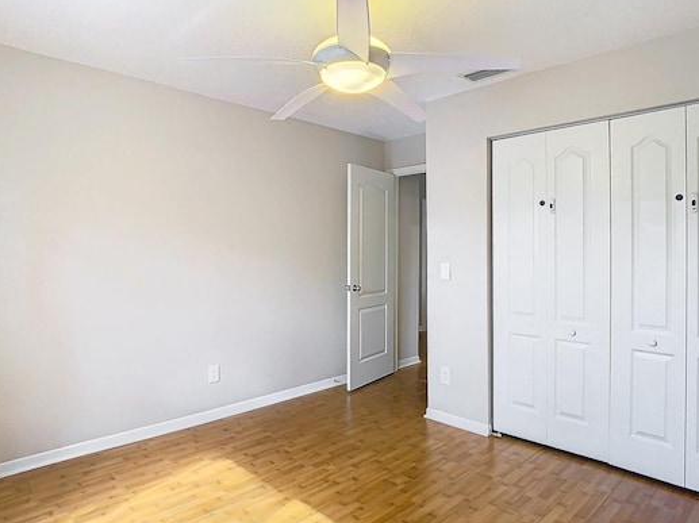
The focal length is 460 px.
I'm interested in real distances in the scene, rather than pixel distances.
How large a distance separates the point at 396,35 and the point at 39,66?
2.16 m

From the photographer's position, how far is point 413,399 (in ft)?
13.5

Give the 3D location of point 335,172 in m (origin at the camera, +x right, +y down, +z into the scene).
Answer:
(-0.13, -0.88, 4.60)

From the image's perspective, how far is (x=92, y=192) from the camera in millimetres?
3065

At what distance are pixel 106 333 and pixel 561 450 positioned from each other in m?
3.12

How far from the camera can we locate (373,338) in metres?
4.65

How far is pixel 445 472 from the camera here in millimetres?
2740

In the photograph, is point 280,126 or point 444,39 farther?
point 280,126

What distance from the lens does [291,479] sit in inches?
106

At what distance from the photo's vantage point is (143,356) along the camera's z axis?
10.8 feet

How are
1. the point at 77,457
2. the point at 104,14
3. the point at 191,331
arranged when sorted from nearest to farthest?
the point at 104,14, the point at 77,457, the point at 191,331

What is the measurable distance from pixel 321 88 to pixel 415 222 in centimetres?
368

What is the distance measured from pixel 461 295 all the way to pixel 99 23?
111 inches

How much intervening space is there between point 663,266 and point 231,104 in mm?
3243

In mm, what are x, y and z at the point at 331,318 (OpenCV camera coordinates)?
(-172, 570, 4613)

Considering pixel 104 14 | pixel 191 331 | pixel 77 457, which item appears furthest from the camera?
pixel 191 331

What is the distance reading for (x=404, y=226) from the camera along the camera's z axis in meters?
5.52

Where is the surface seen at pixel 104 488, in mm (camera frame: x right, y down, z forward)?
(-1364, 1270, 2600)

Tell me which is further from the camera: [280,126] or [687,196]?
[280,126]

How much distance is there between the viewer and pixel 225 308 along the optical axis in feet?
12.3

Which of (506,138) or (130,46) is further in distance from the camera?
(506,138)

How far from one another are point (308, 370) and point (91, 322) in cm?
196

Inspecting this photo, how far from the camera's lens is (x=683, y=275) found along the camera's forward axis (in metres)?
2.48
